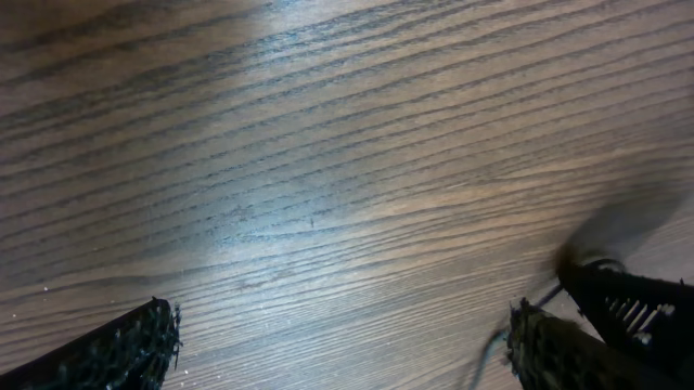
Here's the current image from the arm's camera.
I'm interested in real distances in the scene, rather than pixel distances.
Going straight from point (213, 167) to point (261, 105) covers three centimetres.
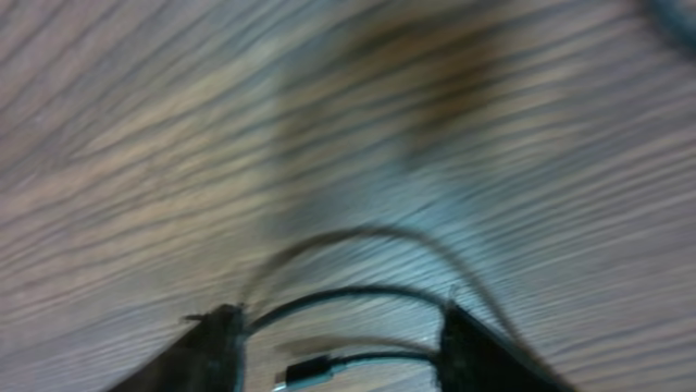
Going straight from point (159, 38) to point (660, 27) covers fifteen centimetres.
